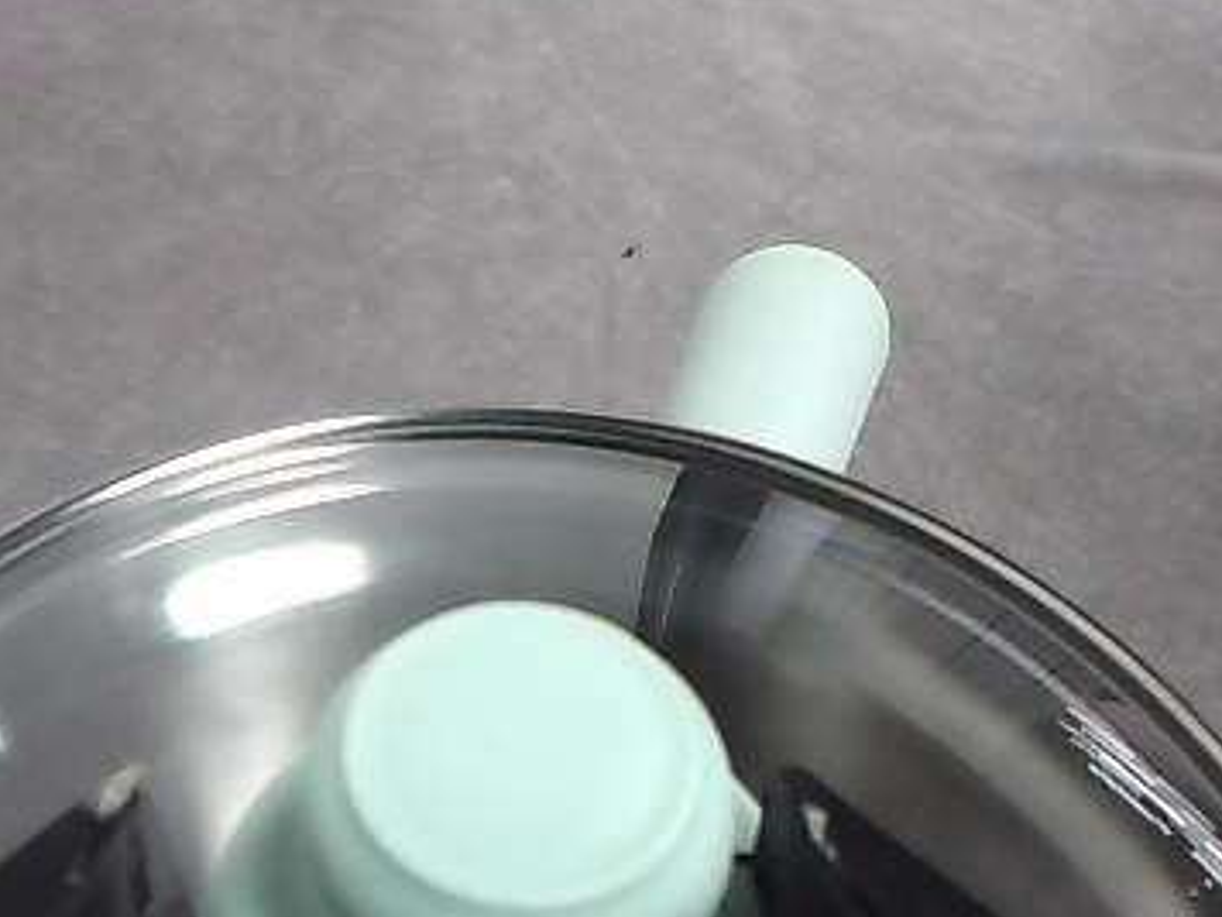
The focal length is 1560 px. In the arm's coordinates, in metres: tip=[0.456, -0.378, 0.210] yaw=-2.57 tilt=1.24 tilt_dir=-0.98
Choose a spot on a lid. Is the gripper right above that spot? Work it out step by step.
Lid: pixel (173, 623)
Where the gripper would land: (467, 826)
Error right in the image ≈ -0.037 m
Error up in the image ≈ 0.052 m
Image right, in the arm's axes = (cos(yaw), sin(yaw)) = (cos(-2.57), sin(-2.57)) = (-0.841, -0.541)
Image up, in the arm's axes = (-sin(yaw), cos(yaw)) = (0.541, -0.841)
Move = error right × image right + error up × image up = -0.037 × (-0.841, -0.541) + 0.052 × (0.541, -0.841) = (0.059, -0.024) m
New position = tip + move = (0.456, -0.378) + (0.059, -0.024) = (0.515, -0.402) m
Distance to move = √(0.059² + (-0.024)²) = 0.064 m
Lined up (within 0.02 m)? 0.064 ≥ 0.02, so no
